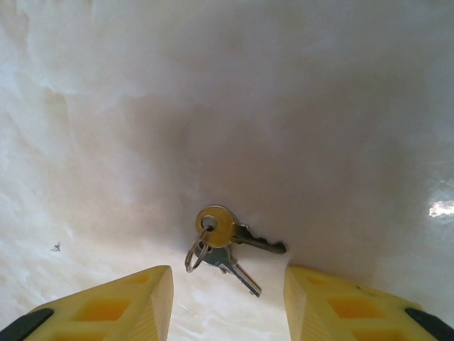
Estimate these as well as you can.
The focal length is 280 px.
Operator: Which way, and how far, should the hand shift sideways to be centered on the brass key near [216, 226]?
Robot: left: 0.4 centimeters
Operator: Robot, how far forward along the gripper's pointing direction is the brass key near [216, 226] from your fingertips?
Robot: 0.7 centimeters
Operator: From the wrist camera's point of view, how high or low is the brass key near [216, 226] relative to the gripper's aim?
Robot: up: 1.7 centimeters
